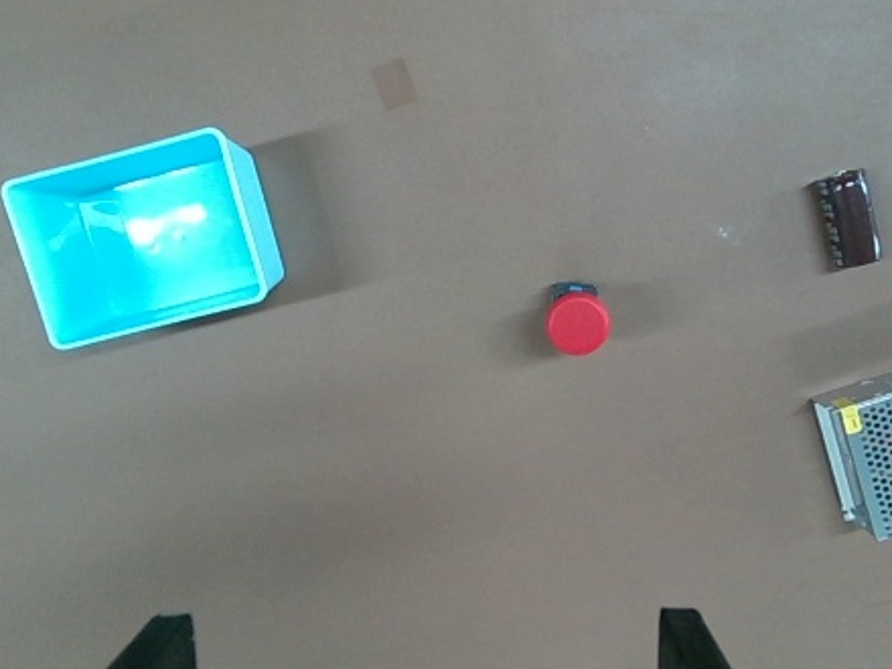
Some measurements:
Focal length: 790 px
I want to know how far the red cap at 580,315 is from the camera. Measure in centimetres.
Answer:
47.8
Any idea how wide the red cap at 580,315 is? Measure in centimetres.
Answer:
3.8
